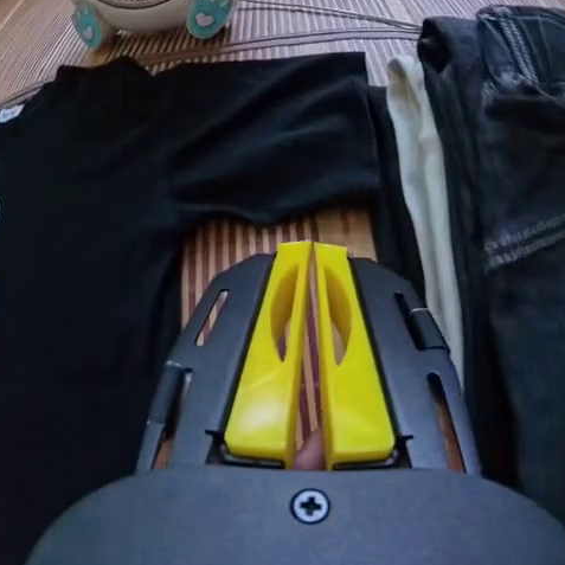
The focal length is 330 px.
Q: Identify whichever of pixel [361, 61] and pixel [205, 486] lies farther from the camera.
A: The more distant is pixel [361, 61].
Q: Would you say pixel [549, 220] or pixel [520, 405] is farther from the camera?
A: Pixel [549, 220], I'd say.
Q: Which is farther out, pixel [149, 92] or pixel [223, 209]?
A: My answer is pixel [149, 92].
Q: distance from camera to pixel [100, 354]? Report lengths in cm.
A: Pixel [100, 354] sits about 26 cm away.
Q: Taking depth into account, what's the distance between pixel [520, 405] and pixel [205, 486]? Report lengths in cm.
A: It's about 13 cm.
